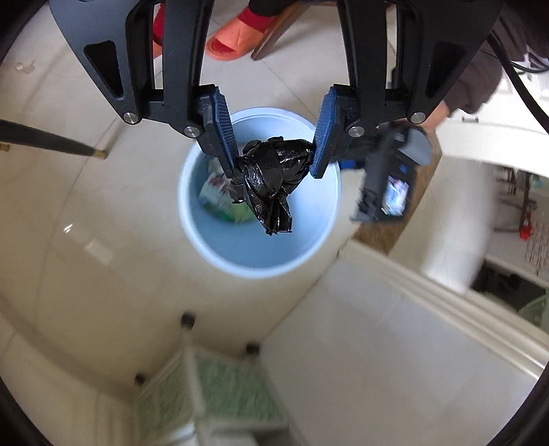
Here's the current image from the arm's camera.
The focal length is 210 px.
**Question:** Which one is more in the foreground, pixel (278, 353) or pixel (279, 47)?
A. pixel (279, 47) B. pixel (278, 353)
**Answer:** A. pixel (279, 47)

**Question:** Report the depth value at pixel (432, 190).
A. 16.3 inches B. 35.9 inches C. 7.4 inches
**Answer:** B. 35.9 inches

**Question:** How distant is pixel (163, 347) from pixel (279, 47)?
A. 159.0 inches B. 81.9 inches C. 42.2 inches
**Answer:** C. 42.2 inches

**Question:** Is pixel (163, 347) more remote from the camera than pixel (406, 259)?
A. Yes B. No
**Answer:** B. No

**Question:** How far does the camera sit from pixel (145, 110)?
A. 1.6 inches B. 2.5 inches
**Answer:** B. 2.5 inches

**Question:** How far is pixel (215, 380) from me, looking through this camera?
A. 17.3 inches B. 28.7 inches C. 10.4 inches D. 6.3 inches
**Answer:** A. 17.3 inches

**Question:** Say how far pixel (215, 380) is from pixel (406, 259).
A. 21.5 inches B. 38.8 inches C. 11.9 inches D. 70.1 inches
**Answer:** B. 38.8 inches

